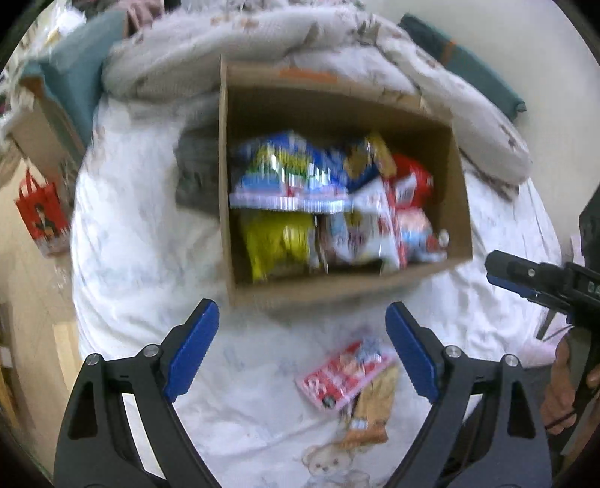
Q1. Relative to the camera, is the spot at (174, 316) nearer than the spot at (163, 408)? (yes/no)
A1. no

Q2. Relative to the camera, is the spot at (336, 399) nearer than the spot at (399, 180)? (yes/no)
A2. yes

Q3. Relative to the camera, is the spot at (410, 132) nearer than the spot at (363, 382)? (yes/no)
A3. no

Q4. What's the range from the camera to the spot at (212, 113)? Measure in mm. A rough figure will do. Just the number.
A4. 237

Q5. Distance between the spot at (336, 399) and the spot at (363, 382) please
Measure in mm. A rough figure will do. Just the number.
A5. 36

